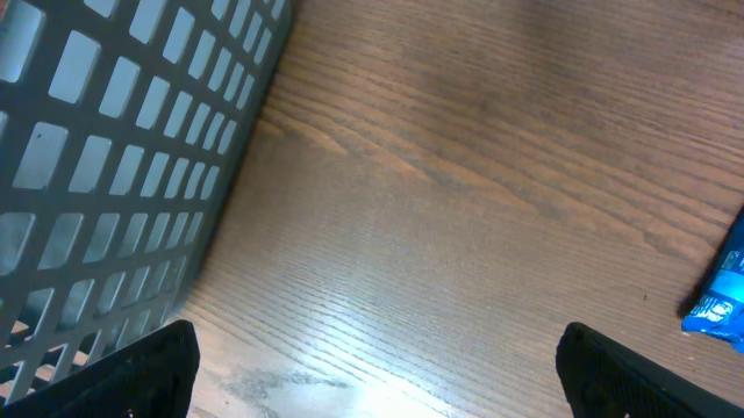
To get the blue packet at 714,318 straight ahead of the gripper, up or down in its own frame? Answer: Down.
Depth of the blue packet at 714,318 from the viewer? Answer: About 266 mm.
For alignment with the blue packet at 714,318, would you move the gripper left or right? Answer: Right.
